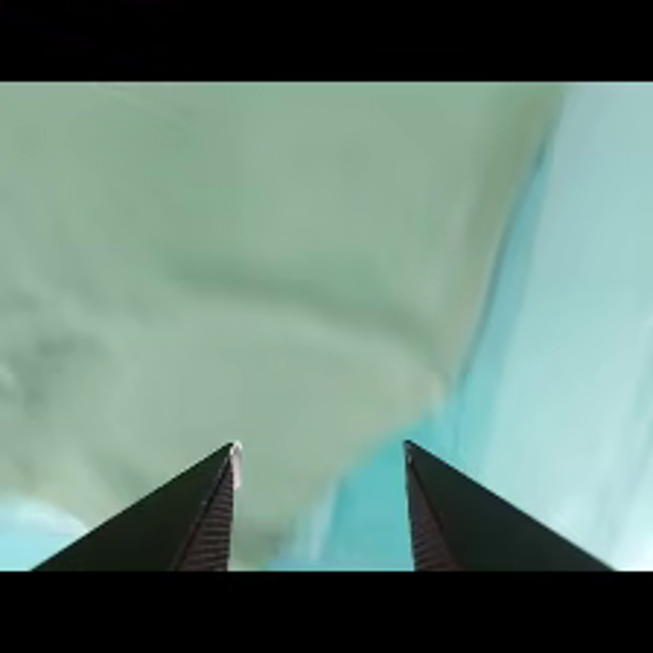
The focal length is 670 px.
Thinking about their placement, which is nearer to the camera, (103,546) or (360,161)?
(103,546)

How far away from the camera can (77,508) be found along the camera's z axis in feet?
1.290

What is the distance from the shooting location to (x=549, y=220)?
10.24 inches

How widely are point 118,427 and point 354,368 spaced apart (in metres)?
0.131

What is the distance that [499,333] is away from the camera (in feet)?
0.953

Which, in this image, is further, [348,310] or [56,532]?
[56,532]

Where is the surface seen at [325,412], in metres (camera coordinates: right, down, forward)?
(0.020, 0.025, 0.329)

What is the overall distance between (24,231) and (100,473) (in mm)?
145

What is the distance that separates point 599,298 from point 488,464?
0.101 meters

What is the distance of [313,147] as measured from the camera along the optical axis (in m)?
0.256

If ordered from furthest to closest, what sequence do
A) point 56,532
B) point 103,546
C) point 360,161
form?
1. point 56,532
2. point 360,161
3. point 103,546

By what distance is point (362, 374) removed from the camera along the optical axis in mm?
313

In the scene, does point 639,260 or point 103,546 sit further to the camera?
point 639,260

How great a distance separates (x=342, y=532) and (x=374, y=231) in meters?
0.182

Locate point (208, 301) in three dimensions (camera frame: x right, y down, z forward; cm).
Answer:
(-3.4, -2.7, 30.0)

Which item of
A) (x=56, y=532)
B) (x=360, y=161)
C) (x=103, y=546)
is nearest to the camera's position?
(x=103, y=546)

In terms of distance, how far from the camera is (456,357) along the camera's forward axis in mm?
300

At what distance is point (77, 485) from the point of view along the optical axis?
15.02 inches

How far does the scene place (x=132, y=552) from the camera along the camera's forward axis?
110 millimetres

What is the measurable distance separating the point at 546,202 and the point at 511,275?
0.032 m

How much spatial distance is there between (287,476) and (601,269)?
183mm

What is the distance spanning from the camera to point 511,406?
0.312 meters

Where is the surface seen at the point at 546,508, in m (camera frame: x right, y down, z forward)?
(0.136, 0.075, 0.345)
